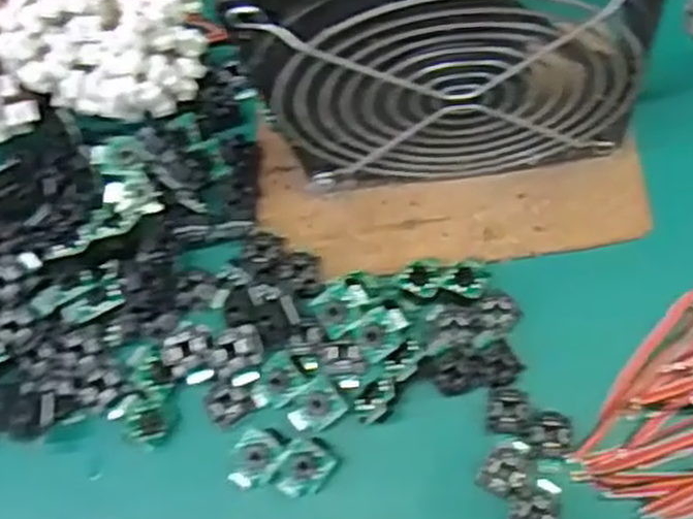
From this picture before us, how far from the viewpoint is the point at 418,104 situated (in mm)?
251

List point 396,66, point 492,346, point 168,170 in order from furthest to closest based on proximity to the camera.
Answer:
point 168,170 > point 492,346 > point 396,66

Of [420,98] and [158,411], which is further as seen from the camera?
[158,411]

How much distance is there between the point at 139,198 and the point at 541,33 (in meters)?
0.17

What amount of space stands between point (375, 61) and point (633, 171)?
0.403 ft

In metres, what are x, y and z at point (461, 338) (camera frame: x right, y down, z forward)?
(0.040, 0.027, 0.282)

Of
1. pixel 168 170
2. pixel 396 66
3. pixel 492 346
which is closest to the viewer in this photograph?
pixel 396 66

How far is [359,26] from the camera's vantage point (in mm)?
213

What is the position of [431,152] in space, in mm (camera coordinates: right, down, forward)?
(30, -38, 284)

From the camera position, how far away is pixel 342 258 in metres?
0.30

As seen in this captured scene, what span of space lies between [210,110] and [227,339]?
0.10m

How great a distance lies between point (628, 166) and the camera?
296mm

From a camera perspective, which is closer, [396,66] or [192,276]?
[396,66]

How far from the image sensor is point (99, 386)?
30.2cm

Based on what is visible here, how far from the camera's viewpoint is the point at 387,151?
281mm

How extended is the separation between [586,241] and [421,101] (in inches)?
3.47

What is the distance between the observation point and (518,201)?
0.30m

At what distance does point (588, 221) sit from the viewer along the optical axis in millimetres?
294

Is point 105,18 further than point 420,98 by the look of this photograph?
Yes

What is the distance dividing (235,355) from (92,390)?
5.3cm

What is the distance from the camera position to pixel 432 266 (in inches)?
11.55

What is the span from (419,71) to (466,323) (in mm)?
94

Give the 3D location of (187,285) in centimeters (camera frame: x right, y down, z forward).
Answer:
(-5.5, 0.8, 31.0)
